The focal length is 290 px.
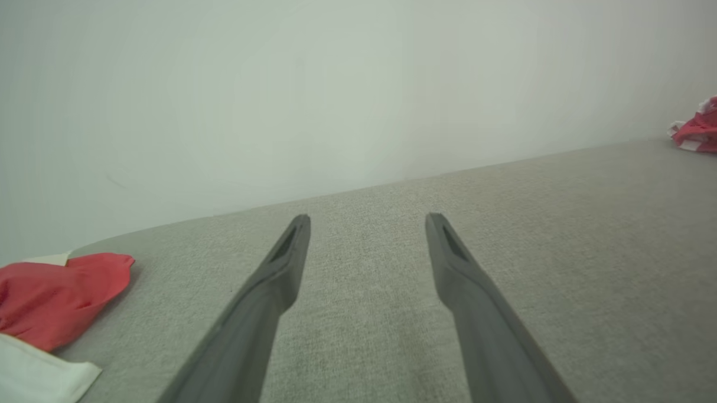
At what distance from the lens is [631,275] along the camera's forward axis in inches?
6.05

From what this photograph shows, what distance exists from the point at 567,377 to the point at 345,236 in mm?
163

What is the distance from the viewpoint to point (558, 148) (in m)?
0.53

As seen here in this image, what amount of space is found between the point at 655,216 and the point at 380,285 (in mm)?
214

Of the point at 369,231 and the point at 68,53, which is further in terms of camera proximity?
the point at 68,53

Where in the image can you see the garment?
(710, 128)

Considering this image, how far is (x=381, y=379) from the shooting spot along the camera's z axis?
0.12 metres

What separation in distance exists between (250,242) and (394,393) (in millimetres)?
178

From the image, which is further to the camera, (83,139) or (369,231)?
(83,139)

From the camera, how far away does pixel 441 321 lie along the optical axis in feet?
0.48

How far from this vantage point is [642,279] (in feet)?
0.49

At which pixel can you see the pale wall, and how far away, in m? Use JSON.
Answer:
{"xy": [341, 79], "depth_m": 0.427}

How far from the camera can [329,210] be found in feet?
0.93

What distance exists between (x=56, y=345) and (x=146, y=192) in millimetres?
339

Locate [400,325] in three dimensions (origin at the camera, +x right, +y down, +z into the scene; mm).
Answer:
(22, 66, 147)

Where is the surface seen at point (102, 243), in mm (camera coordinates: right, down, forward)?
(-299, 49, 326)

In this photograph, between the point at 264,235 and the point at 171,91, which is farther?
the point at 171,91

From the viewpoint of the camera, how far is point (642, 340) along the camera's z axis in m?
0.12

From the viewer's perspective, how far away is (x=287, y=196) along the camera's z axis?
0.49m
